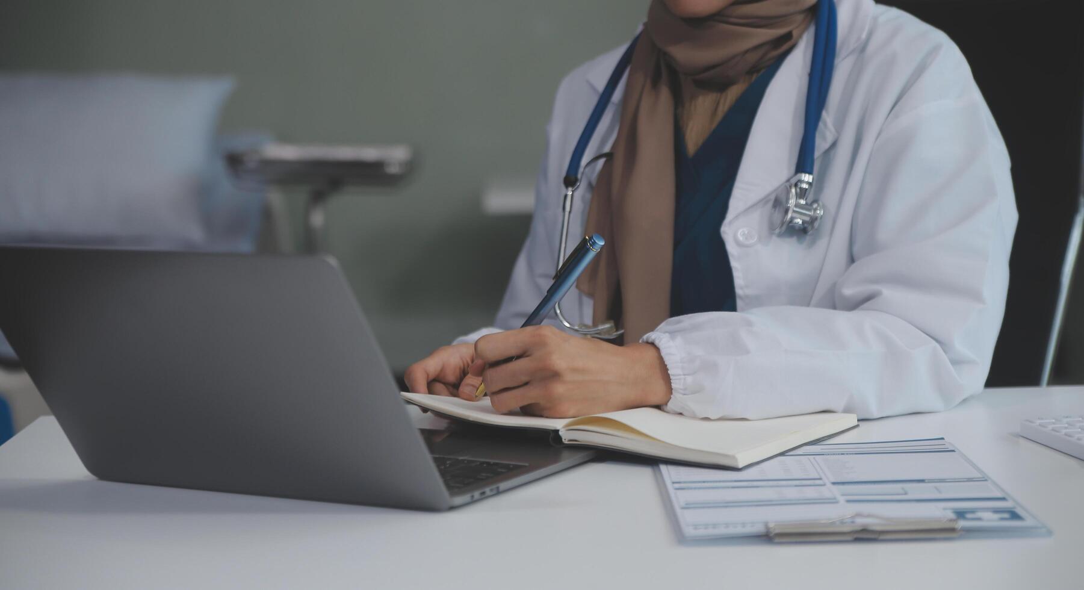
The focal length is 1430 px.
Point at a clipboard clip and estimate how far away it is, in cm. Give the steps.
Pixel: (863, 530)
Edges: (768, 531), (958, 527)
Size in the image = sqrt((958 - 768)^2 + (531 - 527)^2) = 190 px
Real size ≈ 10.0 cm
Depth = focal length * real size / size in the image = 1430 * 10.0 / 190 = 75.3 cm
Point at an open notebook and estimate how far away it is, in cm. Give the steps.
Pixel: (661, 431)
Edges: (404, 396), (853, 425)
Size in the image = sqrt((853 - 404)^2 + (425 - 396)^2) = 450 px
Real size ≈ 28.2 cm
Depth = focal length * real size / size in the image = 1430 * 28.2 / 450 = 89.6 cm
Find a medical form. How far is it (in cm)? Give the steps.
Pixel: (844, 490)
Edges: (669, 493), (1033, 516)
Size in the image = sqrt((1033 - 669)^2 + (516 - 493)^2) = 365 px
Real size ≈ 20.5 cm
Depth = focal length * real size / size in the image = 1430 * 20.5 / 365 = 80.3 cm
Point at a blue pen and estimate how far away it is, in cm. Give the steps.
Pixel: (560, 285)
Edges: (475, 398), (599, 235)
Size in the image = sqrt((599 - 475)^2 + (398 - 235)^2) = 205 px
Real size ≈ 14.1 cm
Depth = focal length * real size / size in the image = 1430 * 14.1 / 205 = 98.4 cm
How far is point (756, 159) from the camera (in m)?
1.224
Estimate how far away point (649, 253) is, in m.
1.291
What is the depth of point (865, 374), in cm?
96.9
